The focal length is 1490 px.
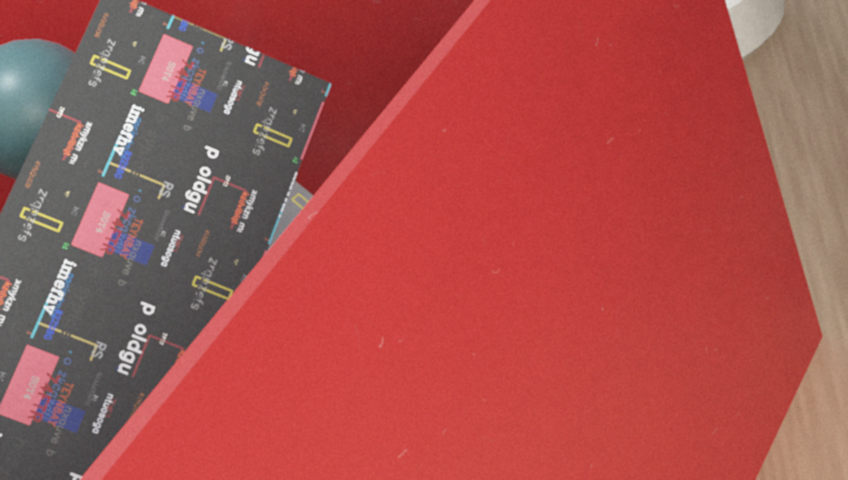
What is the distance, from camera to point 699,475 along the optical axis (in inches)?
18.64

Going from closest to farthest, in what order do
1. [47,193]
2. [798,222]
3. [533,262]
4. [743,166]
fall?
1. [533,262]
2. [47,193]
3. [743,166]
4. [798,222]

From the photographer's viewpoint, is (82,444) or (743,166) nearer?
(82,444)

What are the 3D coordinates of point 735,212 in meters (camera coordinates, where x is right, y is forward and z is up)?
(0.101, 0.484, 0.009)

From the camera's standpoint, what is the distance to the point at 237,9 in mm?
582

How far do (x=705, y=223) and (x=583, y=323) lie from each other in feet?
0.254

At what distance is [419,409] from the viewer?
35.1cm

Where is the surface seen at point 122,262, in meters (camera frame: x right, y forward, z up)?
(-0.084, 0.415, -0.006)

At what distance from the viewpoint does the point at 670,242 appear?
448mm

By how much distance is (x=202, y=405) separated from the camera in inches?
11.53

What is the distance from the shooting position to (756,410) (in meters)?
0.506

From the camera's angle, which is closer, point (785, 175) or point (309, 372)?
point (309, 372)

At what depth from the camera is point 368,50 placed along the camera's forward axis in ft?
1.839

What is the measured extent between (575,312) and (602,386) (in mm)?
27

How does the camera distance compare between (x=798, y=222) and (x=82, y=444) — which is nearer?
(x=82, y=444)

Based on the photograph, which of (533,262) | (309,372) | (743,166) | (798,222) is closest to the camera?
(309,372)

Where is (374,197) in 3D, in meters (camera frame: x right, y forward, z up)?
(-0.011, 0.333, 0.009)

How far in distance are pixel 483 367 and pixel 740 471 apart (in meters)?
0.163

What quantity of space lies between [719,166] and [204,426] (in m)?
0.233

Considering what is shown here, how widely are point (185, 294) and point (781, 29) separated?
405mm

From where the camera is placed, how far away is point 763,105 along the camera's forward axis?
67.8 centimetres

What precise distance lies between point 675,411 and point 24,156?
248 mm

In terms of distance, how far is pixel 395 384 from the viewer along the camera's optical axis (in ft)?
1.124
